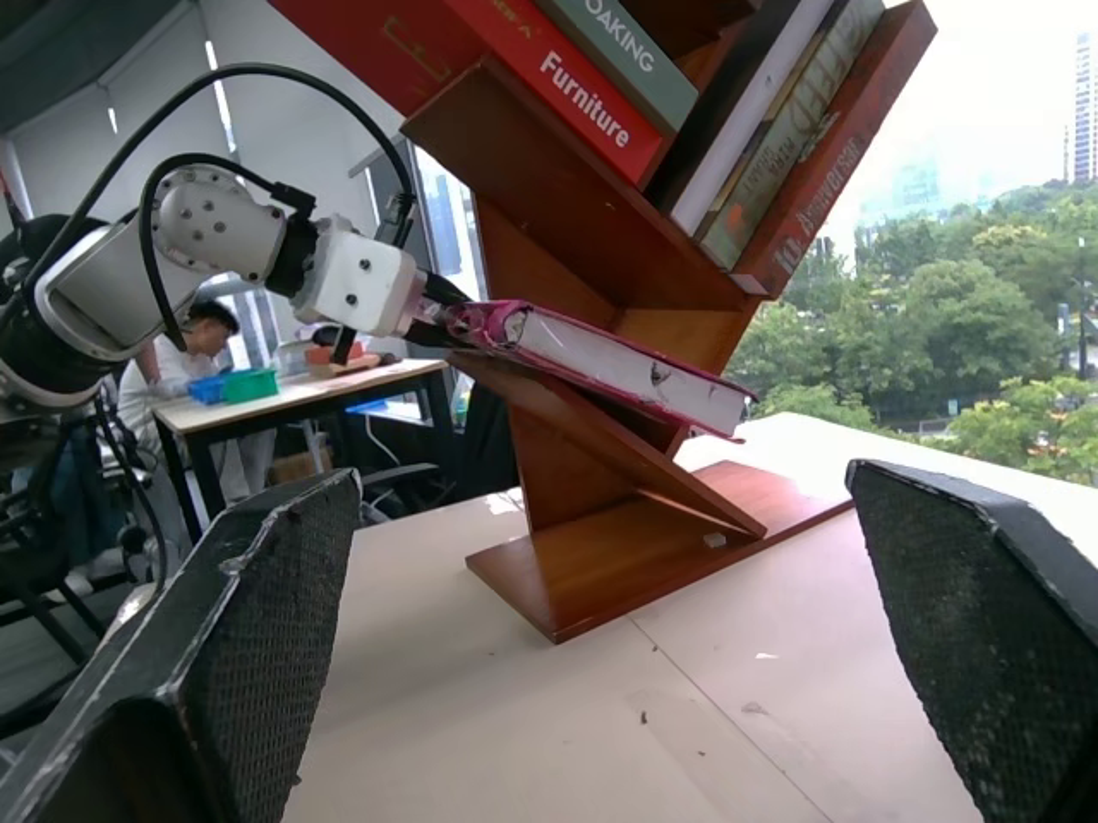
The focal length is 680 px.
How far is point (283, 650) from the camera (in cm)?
7.2
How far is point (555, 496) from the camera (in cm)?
61.2
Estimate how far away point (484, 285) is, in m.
0.54
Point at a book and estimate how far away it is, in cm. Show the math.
Location: (898, 43)
Edge pixels: (815, 134), (859, 161)
Span in pixels = √((859 − 815)² + (161 − 134)²) = 52 px
Actual span ≈ 3.8 cm
Distance from the camera = focal length × actual span / span in pixels = 680 × 3.8 / 52 = 49.7 cm
